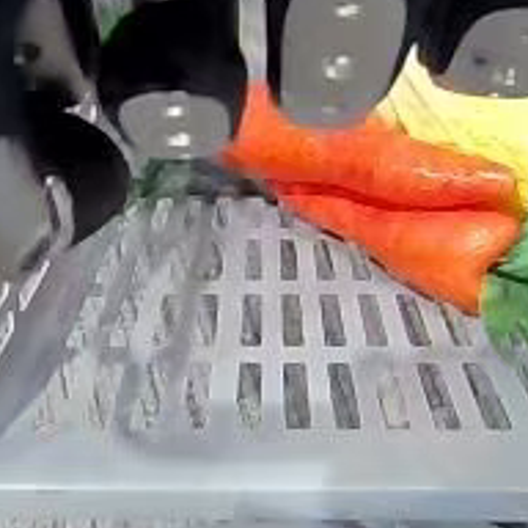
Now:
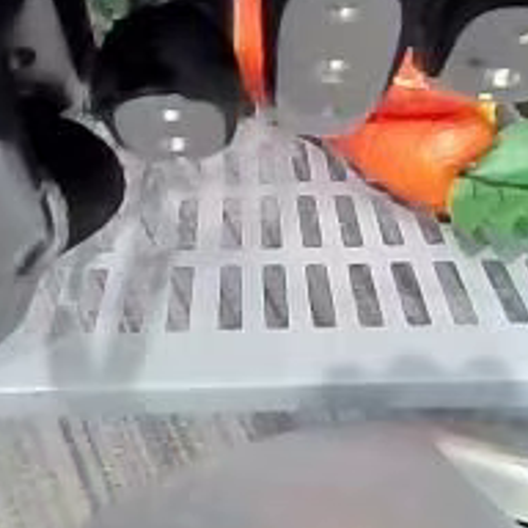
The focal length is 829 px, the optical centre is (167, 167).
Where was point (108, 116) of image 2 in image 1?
on the gripper
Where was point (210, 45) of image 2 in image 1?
on the gripper
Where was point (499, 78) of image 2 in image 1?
on the gripper
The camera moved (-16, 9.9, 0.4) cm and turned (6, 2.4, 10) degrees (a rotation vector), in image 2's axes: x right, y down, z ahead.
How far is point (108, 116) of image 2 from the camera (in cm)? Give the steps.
In image 1: it moves with the camera, so can't triangulate
Depth by eye ≈ 9.2 cm
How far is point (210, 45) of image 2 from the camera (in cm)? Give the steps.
In image 1: it moves with the camera, so can't triangulate
Depth by eye ≈ 9.0 cm
